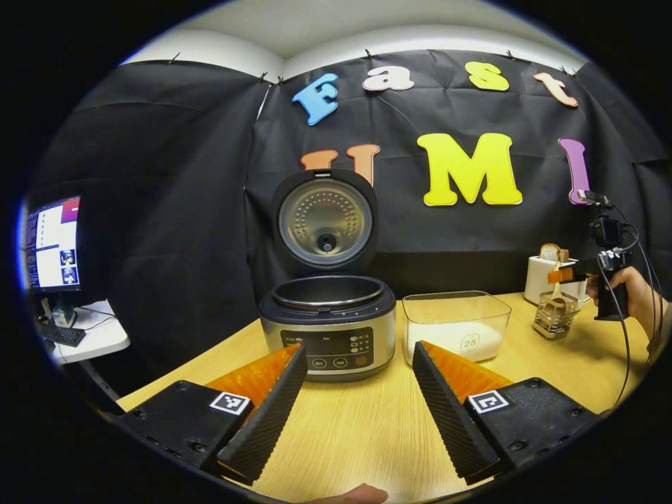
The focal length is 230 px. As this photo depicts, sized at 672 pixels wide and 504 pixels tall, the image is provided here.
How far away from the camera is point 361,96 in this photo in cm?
70.0

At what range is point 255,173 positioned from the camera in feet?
2.830

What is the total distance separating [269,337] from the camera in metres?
0.275

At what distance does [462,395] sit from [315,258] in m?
0.401

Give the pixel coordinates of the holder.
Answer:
(553, 316)

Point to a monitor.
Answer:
(51, 243)

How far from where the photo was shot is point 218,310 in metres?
0.790

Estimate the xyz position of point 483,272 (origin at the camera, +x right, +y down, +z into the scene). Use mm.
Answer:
(477, 77, 605)

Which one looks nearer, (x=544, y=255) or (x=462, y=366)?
(x=462, y=366)

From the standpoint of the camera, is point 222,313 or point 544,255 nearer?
point 544,255

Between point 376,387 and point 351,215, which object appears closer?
point 376,387

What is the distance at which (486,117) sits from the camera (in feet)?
1.631

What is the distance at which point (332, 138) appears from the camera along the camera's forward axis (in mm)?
775

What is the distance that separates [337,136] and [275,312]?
783 mm

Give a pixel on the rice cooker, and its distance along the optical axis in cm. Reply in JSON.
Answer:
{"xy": [328, 328], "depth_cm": 24.4}

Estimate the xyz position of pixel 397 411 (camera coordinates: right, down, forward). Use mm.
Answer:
(67, 223, 196)

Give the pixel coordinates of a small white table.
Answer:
(92, 335)

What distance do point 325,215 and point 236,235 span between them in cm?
57.5

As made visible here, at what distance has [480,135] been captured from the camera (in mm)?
519

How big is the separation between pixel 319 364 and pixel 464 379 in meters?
0.209

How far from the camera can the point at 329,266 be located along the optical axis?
1.475 feet
